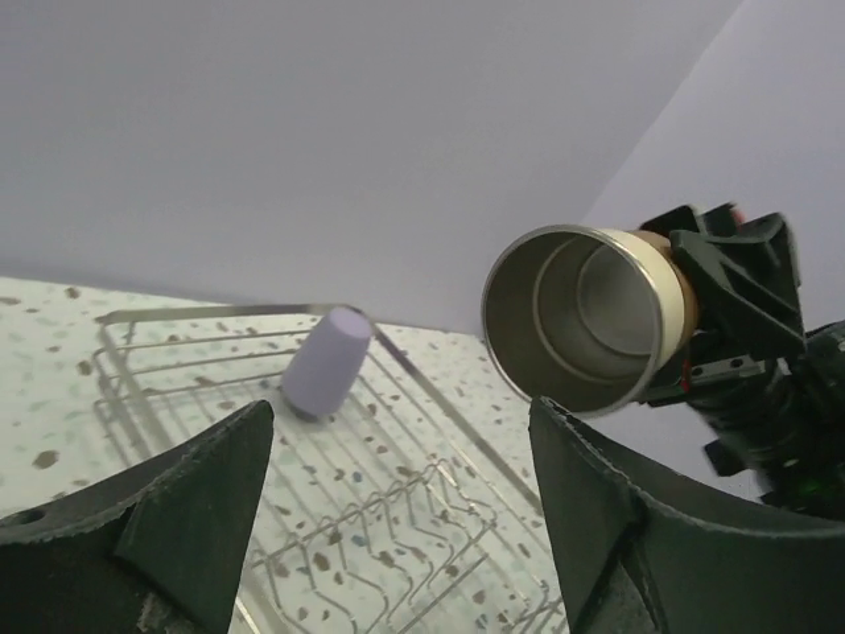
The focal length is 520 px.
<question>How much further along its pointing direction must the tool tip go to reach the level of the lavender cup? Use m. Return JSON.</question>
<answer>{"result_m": 0.248}</answer>
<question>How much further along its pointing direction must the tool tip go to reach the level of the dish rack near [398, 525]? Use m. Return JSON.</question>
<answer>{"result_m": 0.123}</answer>
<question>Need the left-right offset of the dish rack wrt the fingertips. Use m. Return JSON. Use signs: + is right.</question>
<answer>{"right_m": -0.026}</answer>
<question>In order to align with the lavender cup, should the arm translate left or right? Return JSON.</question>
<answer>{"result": "left"}</answer>
